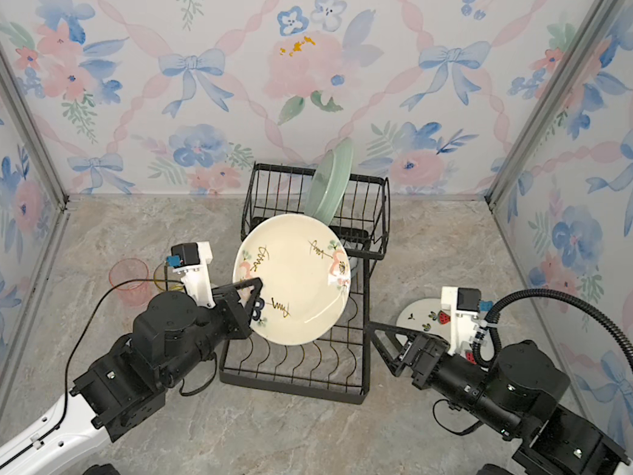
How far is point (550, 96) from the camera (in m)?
1.003
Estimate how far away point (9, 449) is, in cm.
45.3
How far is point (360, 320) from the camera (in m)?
0.976
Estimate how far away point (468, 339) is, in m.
0.594
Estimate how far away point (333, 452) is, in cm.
82.5
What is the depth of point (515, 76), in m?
1.004
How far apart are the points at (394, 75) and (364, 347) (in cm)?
59.7
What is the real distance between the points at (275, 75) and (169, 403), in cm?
72.1
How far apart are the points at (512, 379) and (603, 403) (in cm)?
59.7
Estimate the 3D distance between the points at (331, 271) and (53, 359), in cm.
60.8
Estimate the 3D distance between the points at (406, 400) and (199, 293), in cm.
52.6
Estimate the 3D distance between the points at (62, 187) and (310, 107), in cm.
69.6
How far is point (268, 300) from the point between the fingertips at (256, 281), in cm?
3.4
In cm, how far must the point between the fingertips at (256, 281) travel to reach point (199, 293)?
11.1
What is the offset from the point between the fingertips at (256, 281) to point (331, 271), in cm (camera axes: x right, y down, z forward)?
11.9, -1.3, 3.6
